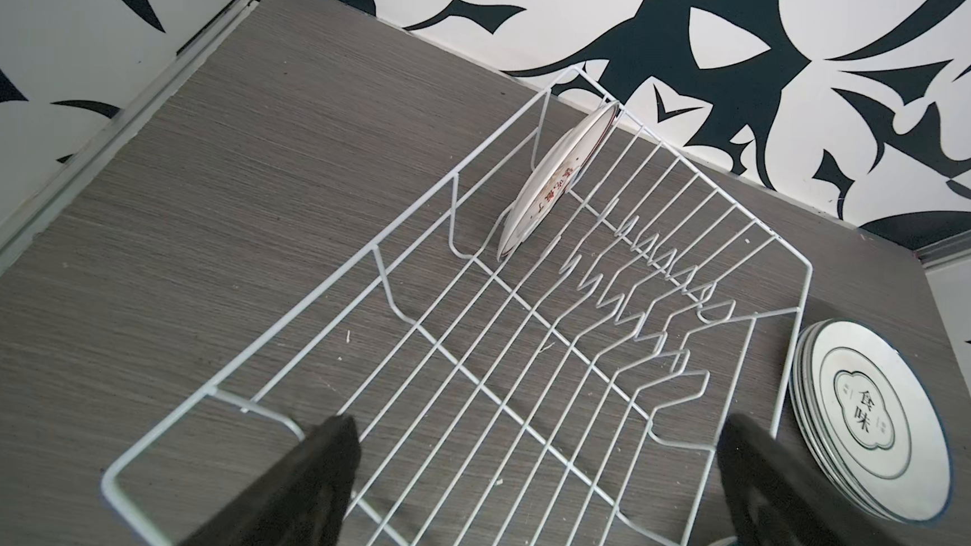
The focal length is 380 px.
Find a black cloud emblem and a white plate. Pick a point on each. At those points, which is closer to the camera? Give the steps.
Black cloud emblem: pixel (867, 414), depth: about 44.7 cm
White plate: pixel (548, 181), depth: about 28.1 cm
Compare the depths: 28.1 < 44.7
Answer: white plate
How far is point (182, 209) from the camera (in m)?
0.339
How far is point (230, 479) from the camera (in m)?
0.271
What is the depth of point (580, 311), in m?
0.415
